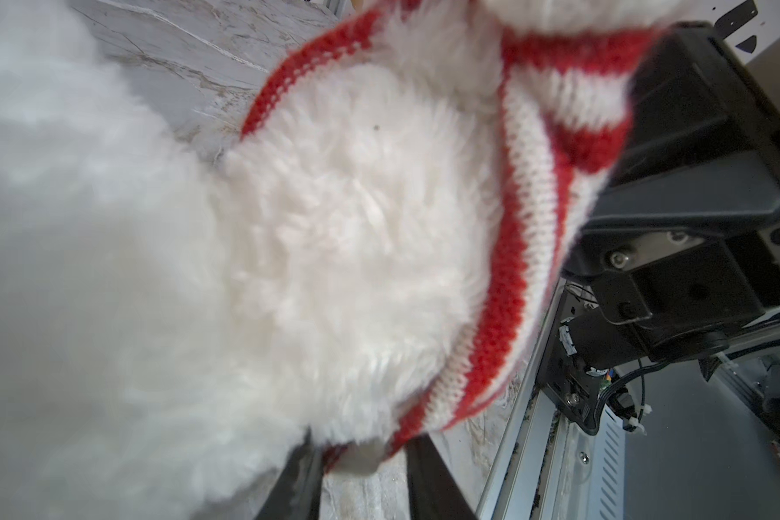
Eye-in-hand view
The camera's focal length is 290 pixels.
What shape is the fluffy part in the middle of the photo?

It is roundish, like a soft, bulging ball.

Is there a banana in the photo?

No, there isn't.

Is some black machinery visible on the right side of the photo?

Yes, there are black mechanical parts on the right.

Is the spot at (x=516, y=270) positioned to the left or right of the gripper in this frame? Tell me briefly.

Right, as far as I can tell.

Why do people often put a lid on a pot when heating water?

A lid keeps heat and steam in, so the water boils sooner.

